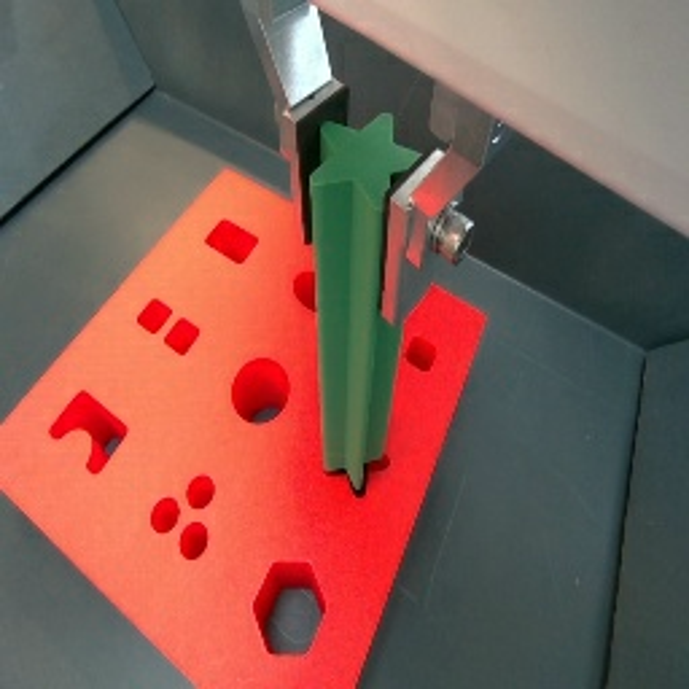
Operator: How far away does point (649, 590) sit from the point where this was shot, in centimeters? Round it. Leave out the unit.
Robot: 24
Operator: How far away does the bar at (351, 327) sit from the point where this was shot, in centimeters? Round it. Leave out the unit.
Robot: 16
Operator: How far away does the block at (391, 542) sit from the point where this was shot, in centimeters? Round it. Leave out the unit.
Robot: 22
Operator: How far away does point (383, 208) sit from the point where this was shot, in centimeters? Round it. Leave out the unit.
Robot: 12
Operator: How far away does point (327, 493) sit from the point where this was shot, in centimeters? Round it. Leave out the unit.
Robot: 23
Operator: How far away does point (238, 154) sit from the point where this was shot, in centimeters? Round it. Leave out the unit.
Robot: 44
